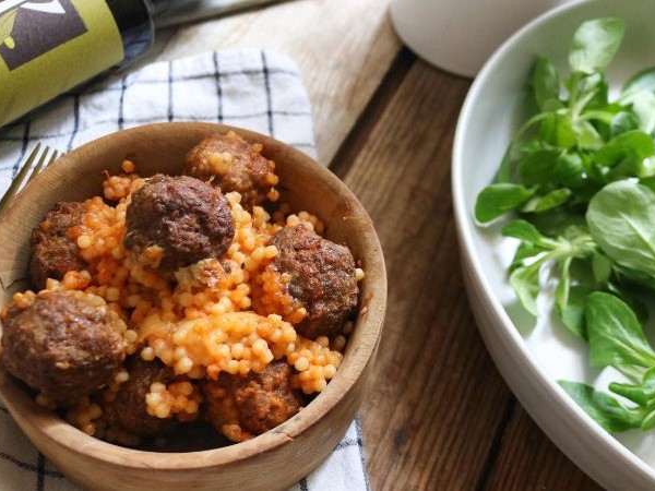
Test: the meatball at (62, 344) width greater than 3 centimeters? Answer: yep
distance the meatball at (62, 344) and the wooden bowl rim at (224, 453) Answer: 6.7 centimeters
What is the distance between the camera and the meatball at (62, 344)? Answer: 43.1 centimeters
